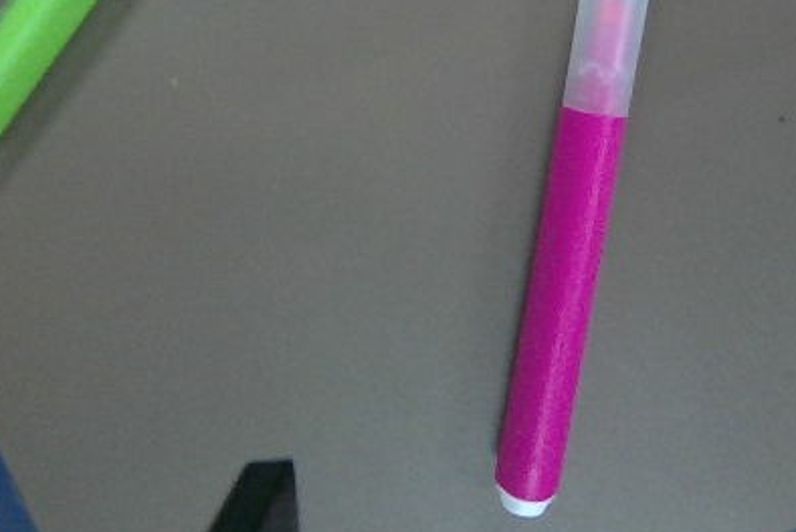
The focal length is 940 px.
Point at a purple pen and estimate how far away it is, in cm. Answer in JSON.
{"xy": [580, 168], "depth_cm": 21.1}
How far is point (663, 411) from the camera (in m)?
0.23
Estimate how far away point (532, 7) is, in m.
0.22
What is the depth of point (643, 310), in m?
0.23
